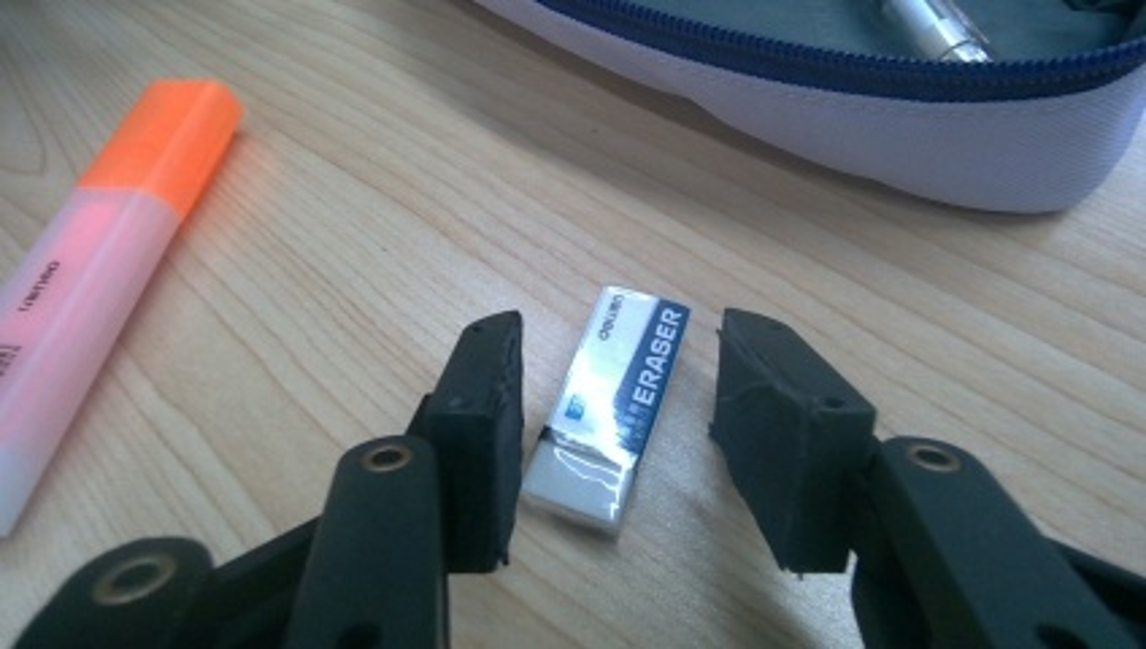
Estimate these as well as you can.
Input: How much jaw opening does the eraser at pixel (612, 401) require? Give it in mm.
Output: 17 mm
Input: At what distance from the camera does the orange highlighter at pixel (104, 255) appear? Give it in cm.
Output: 12.7 cm
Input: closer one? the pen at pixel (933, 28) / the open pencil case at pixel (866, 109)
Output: the open pencil case
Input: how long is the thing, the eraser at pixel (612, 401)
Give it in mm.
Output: 44 mm
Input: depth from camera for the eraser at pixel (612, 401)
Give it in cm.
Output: 10.3 cm
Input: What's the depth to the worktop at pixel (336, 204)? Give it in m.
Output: 0.149 m
